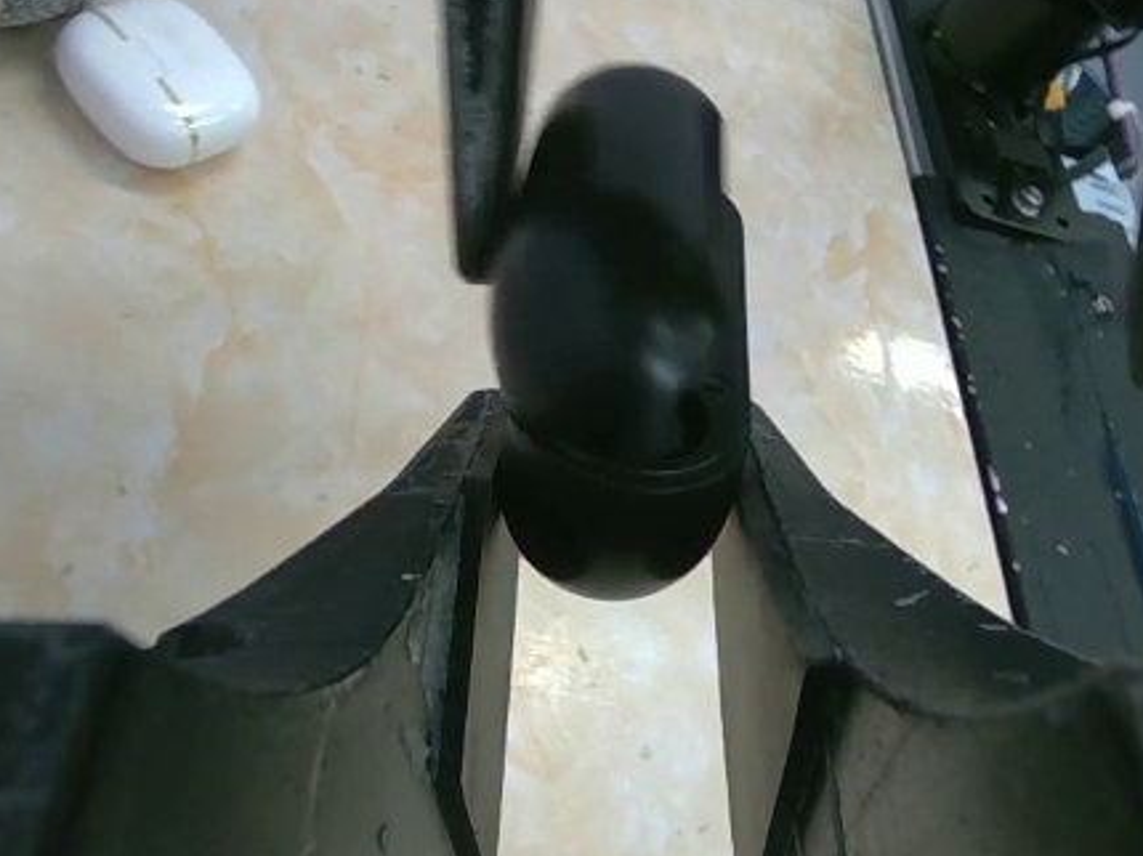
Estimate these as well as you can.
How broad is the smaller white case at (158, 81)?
Probably around 2.1 in.
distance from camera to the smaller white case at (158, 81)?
Depth: 12.2 in.
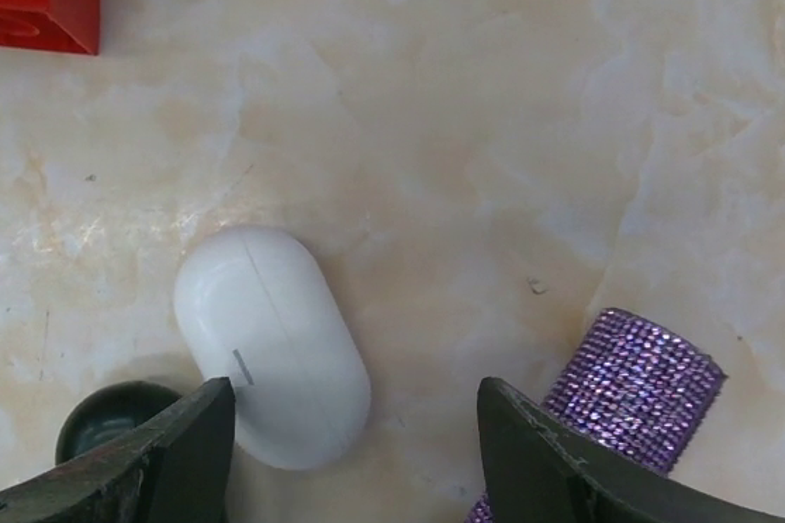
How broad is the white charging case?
Probably around 1.4 in.
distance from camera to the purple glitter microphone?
Depth: 5.9 in.
